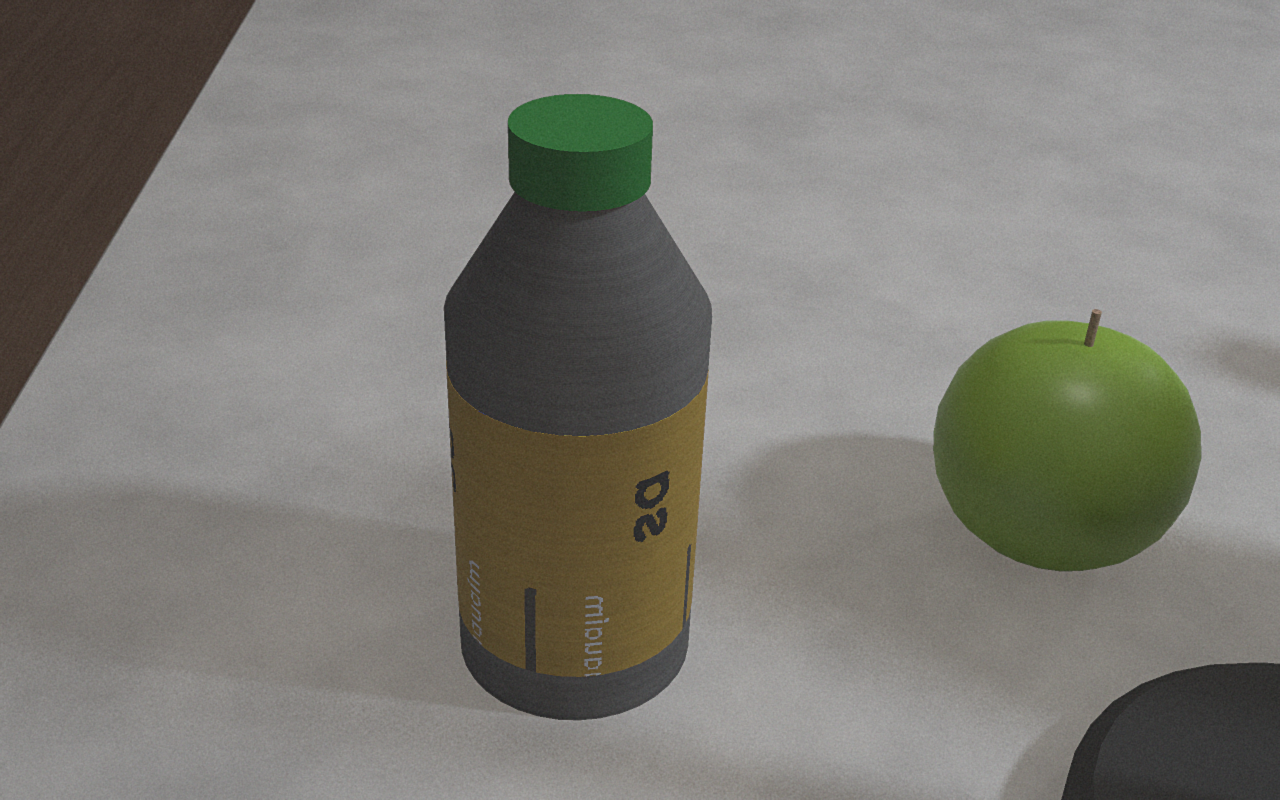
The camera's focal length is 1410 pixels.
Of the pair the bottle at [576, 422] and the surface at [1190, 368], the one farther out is the surface at [1190, 368].
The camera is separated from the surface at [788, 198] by 59.3 cm.
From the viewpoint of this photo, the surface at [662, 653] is 34.8 cm away.
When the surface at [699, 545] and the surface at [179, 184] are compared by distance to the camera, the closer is the surface at [699, 545].
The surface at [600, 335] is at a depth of 29.1 cm.
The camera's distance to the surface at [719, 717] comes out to 35.0 cm.
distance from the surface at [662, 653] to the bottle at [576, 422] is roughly 7.9 cm
